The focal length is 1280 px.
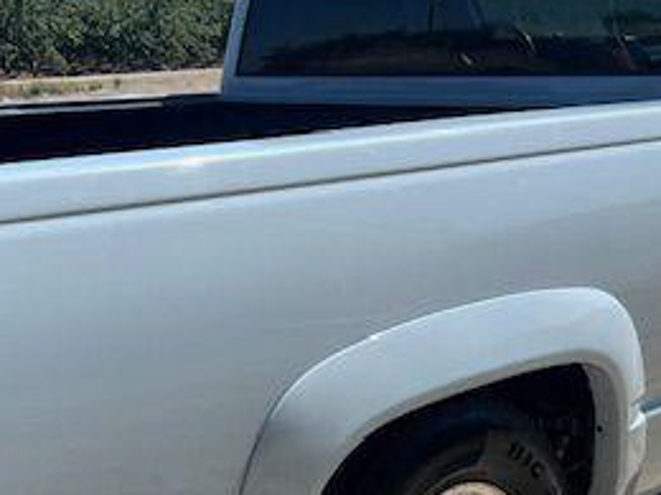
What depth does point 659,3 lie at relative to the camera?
339 cm

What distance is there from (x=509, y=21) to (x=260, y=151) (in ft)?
6.22

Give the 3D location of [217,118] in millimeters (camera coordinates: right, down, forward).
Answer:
(-367, -417, 4174)

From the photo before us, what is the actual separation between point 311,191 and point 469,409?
2.00 ft

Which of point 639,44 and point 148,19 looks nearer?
point 639,44

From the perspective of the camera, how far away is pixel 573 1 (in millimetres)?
3600

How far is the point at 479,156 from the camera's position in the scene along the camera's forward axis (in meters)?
2.36

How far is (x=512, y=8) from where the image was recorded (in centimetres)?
376

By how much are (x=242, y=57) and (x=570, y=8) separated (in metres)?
1.37

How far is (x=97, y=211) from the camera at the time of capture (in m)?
1.80

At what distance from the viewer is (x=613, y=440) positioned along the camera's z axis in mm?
2758

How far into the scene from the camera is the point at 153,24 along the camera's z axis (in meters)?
51.2

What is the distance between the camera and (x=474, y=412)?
2.43 meters

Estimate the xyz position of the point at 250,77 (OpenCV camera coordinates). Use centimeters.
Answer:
(-28, -59, 447)

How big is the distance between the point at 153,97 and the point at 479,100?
126 cm

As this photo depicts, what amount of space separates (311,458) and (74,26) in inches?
1938

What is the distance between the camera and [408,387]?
2185 millimetres

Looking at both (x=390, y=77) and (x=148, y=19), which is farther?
(x=148, y=19)

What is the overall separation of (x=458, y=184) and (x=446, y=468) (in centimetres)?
53

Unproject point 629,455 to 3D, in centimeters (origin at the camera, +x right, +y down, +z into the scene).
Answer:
(65, 46, 278)
